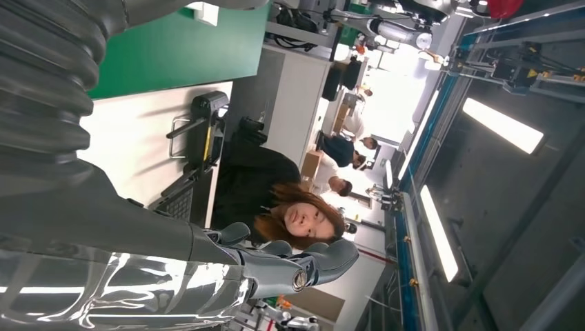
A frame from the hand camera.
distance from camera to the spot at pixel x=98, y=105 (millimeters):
425
